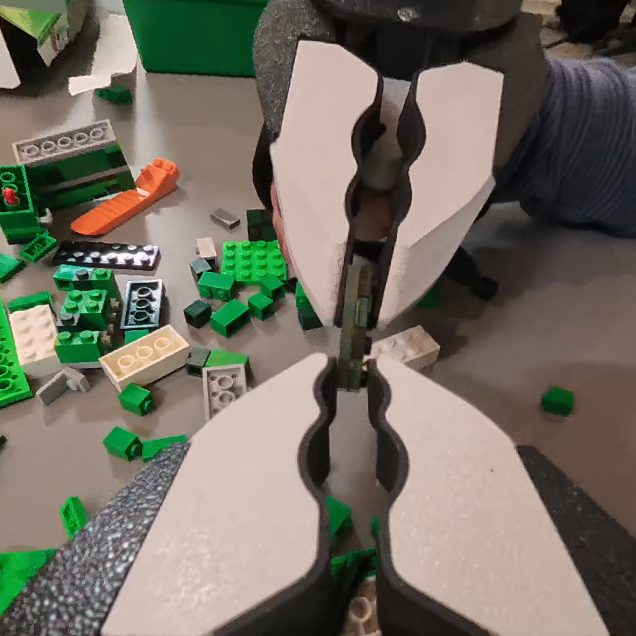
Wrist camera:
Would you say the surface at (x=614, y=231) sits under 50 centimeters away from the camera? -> yes
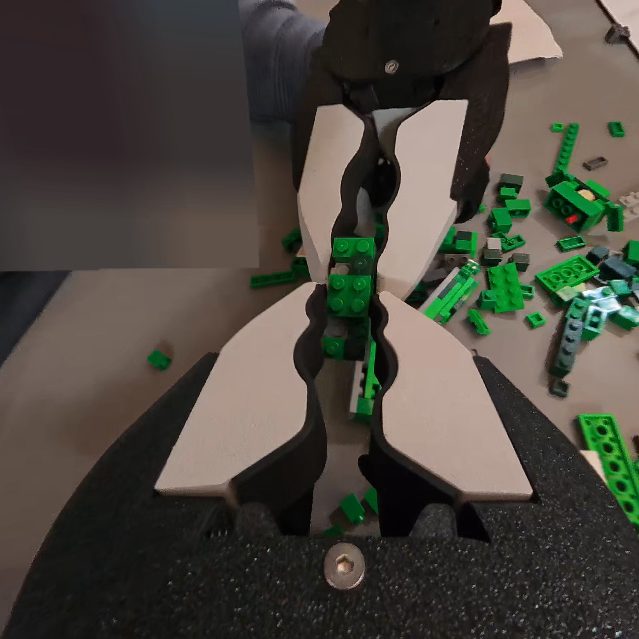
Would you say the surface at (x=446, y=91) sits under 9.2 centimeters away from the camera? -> no
